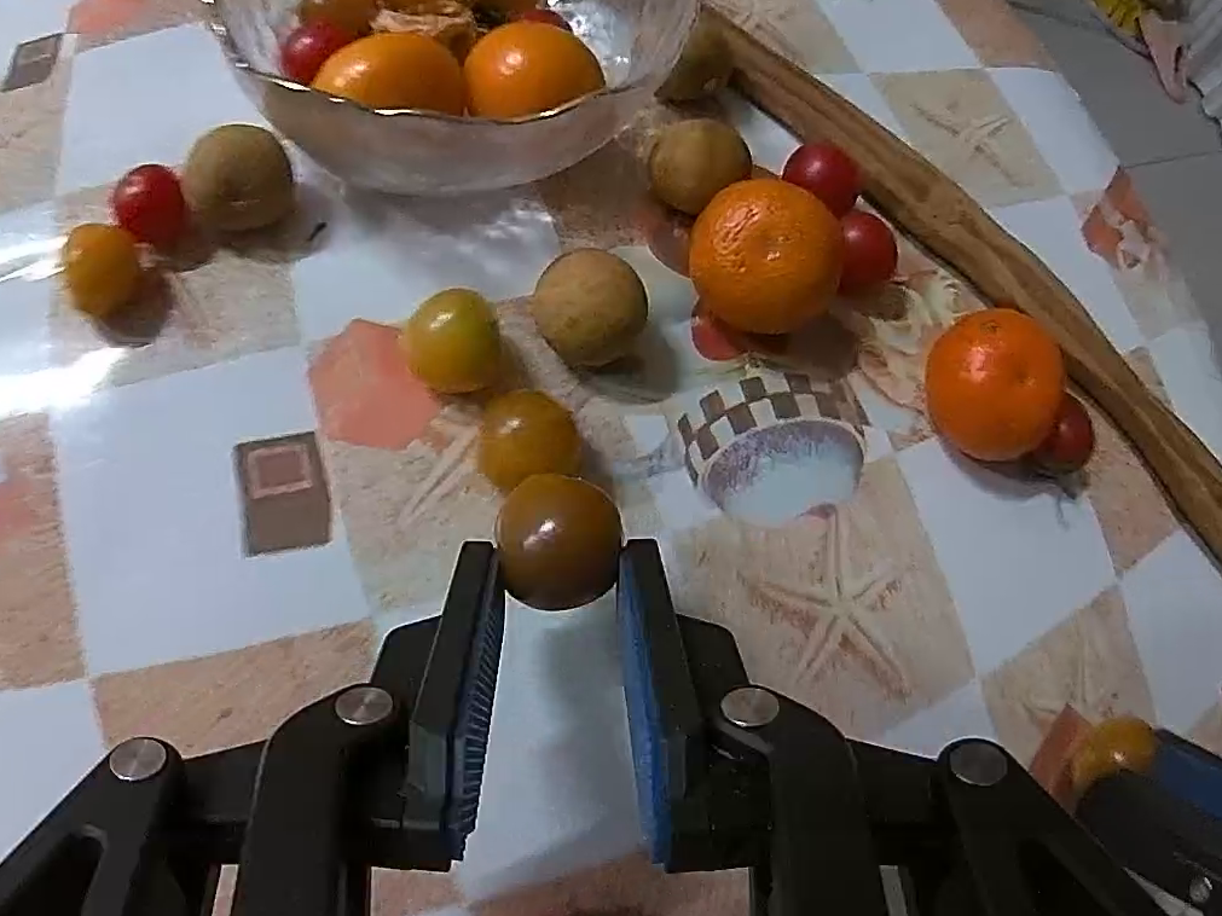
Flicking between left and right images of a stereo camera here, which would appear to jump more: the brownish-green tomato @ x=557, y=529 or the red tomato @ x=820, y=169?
the brownish-green tomato
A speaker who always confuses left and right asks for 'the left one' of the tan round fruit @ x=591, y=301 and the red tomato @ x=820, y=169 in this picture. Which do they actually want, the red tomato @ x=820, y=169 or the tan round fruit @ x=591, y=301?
the red tomato
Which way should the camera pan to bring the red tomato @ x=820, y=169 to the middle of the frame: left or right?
right
